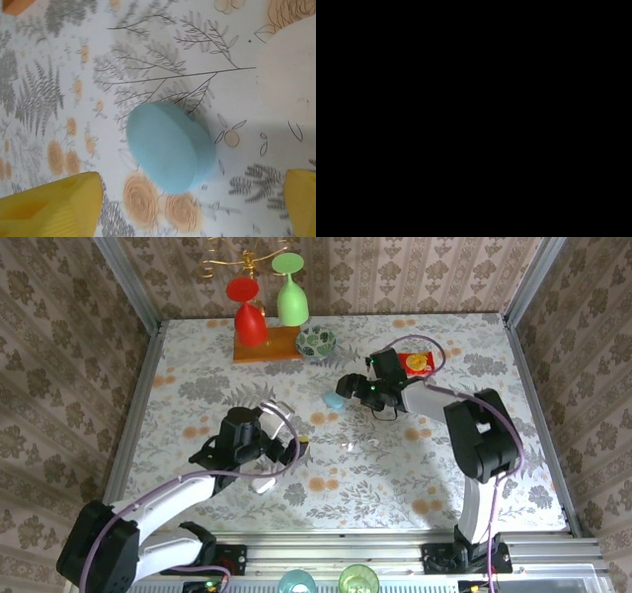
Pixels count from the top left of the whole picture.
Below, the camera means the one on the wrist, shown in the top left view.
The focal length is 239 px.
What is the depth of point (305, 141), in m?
0.111
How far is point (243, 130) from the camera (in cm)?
13.0
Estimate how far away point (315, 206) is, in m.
0.072
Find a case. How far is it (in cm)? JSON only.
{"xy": [171, 146], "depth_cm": 12.8}
